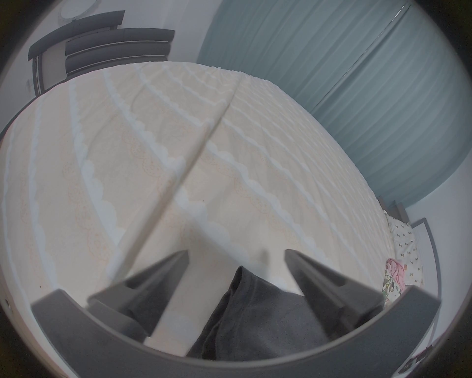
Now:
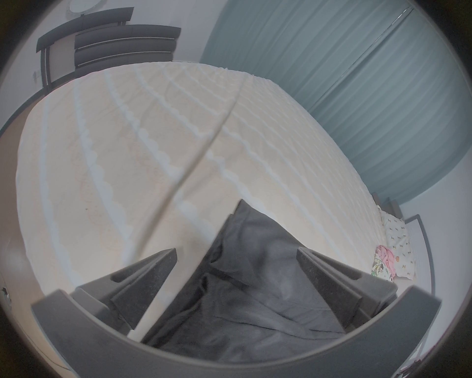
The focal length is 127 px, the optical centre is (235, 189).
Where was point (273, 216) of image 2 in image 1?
[280, 282]
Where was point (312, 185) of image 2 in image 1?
[327, 213]
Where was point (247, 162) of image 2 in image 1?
[243, 200]
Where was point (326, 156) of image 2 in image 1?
[335, 166]
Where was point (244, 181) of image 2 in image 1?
[238, 236]
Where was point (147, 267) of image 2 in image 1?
on the gripper
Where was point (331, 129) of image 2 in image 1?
[333, 133]
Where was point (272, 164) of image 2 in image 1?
[280, 194]
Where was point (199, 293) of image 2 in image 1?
on the gripper
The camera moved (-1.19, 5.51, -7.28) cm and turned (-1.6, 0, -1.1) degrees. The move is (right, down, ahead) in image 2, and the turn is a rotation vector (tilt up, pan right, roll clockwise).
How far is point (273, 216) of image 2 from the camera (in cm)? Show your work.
In image 1: (280, 282)
Lens distortion: too large to triangulate
Depth by eye ≈ 18.8 cm
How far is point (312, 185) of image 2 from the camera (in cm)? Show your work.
In image 1: (327, 213)
Lens distortion: too large to triangulate
Depth by eye ≈ 29.1 cm
